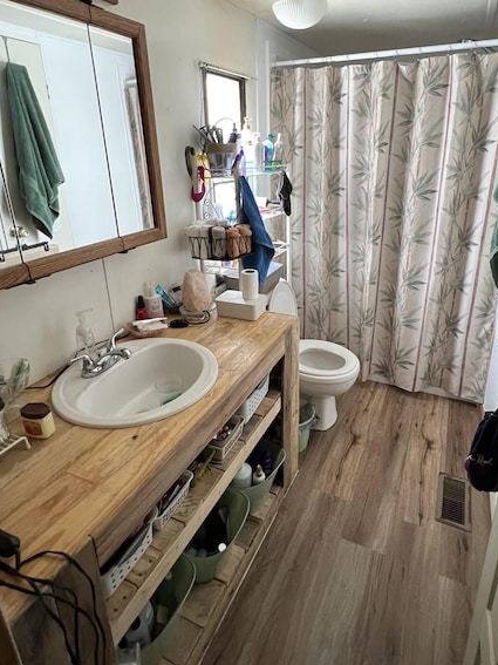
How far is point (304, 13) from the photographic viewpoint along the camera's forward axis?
59.7 inches

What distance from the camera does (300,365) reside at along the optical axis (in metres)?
2.27

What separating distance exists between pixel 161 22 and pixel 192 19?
20 cm

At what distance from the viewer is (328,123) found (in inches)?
85.1

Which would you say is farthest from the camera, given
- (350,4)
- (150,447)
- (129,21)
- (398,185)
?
(398,185)

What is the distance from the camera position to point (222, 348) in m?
1.45

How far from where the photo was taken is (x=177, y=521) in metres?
1.20

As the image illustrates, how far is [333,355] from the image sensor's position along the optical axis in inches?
90.6

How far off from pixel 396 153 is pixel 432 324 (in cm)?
101

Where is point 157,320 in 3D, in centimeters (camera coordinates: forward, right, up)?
(158, -34, 6)

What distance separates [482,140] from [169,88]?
1.52 metres

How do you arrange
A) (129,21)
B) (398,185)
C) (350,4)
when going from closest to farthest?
(129,21)
(350,4)
(398,185)

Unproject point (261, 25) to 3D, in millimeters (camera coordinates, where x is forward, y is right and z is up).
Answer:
(1956, 73, 1660)

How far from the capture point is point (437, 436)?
85.8 inches

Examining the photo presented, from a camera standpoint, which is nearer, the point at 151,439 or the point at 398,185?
the point at 151,439

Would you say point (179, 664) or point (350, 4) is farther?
point (350, 4)

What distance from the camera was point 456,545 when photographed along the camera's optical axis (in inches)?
65.1

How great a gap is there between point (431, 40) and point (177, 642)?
330 cm

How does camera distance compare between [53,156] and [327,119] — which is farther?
[327,119]

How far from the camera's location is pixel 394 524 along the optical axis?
174 centimetres

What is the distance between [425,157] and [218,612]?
85.4 inches

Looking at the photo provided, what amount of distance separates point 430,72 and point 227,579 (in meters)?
2.37

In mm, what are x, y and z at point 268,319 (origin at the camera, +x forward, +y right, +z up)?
(1657, 91, 68)
